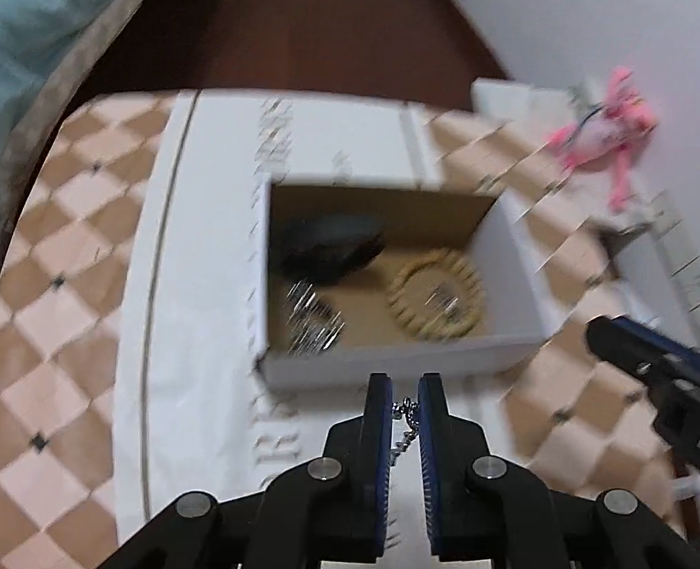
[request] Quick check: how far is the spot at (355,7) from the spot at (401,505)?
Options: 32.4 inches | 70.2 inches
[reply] 70.2 inches
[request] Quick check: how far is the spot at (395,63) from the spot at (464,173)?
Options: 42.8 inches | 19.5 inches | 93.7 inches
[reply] 42.8 inches
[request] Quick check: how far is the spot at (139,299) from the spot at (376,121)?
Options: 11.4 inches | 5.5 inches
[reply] 11.4 inches
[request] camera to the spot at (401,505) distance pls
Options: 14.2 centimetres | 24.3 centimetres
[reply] 24.3 centimetres
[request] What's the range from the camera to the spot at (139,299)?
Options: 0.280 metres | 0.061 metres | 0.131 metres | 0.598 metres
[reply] 0.280 metres
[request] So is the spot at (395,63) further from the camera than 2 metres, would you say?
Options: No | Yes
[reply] No
